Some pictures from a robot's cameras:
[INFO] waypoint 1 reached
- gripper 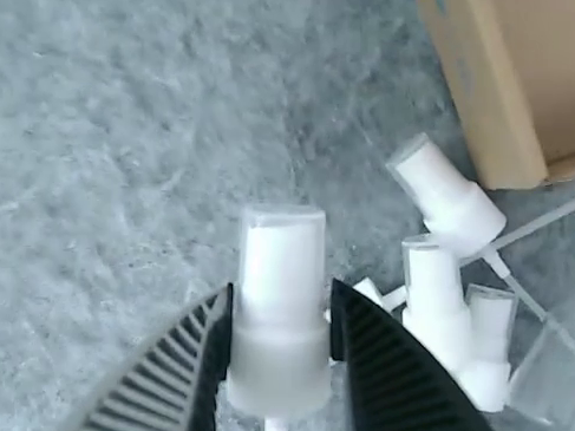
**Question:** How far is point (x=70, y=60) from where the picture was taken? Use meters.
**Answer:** 0.223

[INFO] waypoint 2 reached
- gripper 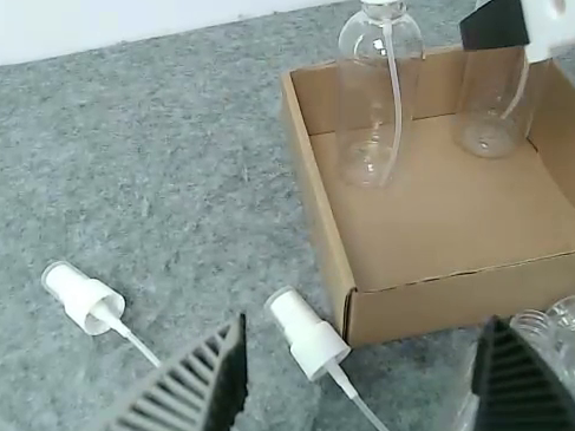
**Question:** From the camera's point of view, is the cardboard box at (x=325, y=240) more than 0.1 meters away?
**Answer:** Yep

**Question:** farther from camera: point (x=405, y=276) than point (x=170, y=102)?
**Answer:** Nope

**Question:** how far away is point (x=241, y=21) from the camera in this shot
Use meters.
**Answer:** 0.482

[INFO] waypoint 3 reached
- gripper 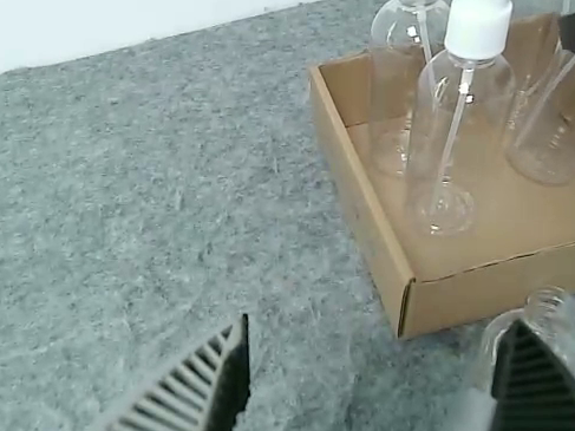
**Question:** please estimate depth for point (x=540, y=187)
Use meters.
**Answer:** 0.328

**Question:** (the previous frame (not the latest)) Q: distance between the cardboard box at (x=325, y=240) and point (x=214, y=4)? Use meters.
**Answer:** 0.302

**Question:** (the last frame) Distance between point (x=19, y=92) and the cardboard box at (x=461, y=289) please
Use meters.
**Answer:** 0.387

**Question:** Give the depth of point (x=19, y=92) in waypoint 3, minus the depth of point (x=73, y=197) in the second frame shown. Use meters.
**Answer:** 0.105

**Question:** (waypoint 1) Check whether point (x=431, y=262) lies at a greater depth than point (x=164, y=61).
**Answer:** Nope

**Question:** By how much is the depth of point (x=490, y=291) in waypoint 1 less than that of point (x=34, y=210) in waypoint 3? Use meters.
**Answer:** 0.175

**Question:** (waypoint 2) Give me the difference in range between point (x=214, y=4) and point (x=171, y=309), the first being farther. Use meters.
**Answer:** 0.190

